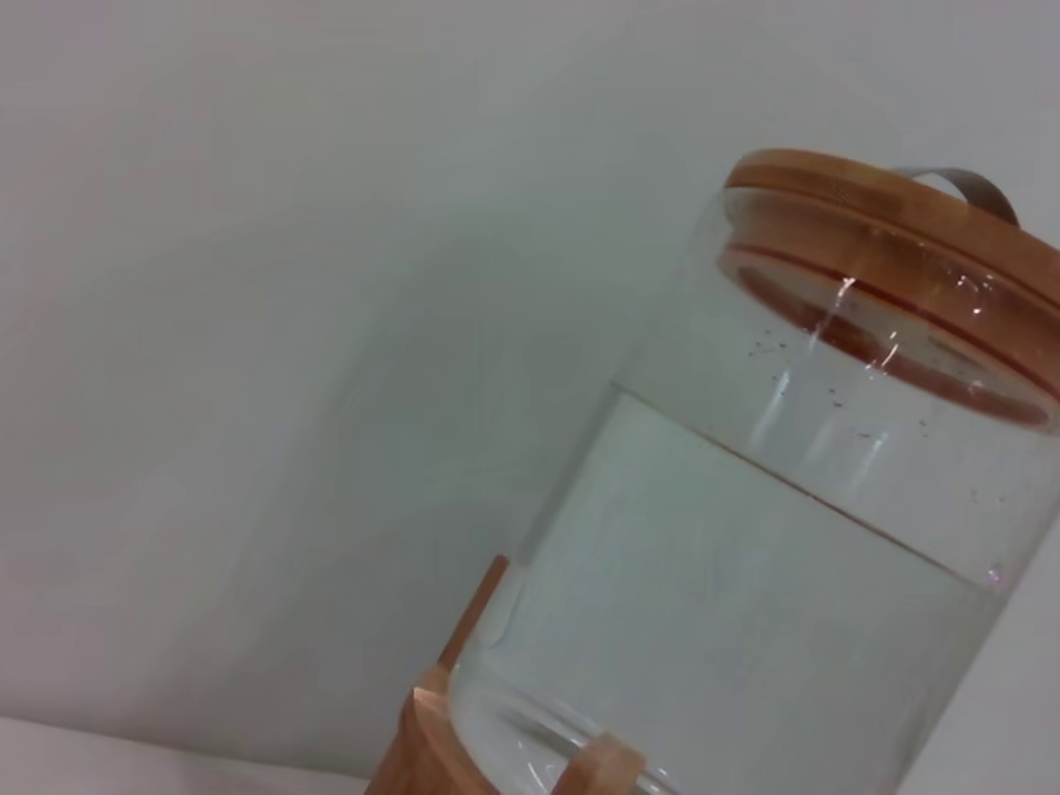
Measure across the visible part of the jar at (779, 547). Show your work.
Actual span ≈ 12.9 cm
Opposite edges: (595, 436), (969, 662)
Apparent span = √((969 - 595)² + (662 - 436)²) = 437 px
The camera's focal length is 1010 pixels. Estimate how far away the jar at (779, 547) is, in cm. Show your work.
Depth = focal length · actual span / apparent span = 1010 · 12.9 / 437 = 29.8 cm
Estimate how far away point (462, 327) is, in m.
0.426
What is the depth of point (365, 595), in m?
0.446
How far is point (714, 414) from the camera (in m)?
0.297
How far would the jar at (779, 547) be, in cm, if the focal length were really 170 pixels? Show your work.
Depth = focal length · actual span / apparent span = 170 · 12.9 / 437 = 5.0 cm
